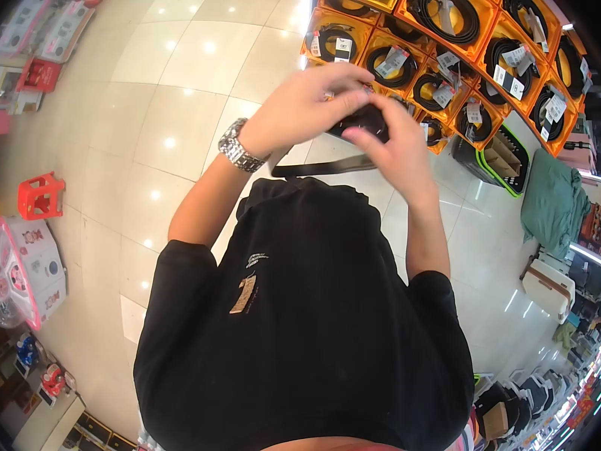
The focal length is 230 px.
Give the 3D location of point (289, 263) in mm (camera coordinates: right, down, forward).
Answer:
(-13, 44, 268)

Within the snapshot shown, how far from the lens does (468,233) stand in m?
1.573

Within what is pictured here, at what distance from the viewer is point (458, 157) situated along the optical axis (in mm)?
1306

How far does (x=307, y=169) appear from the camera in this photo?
61.8cm

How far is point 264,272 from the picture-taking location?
0.258 meters

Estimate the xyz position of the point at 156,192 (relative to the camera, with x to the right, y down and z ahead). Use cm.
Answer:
(-107.9, -25.7, 149.7)

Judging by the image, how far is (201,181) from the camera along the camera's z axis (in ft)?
0.841

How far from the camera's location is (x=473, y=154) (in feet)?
3.829

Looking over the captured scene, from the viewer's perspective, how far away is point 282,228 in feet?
1.091

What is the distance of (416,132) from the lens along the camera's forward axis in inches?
8.13

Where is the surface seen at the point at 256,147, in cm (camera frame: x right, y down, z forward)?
(-4.1, -7.5, 21.0)

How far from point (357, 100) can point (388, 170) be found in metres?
0.082

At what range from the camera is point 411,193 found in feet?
0.829
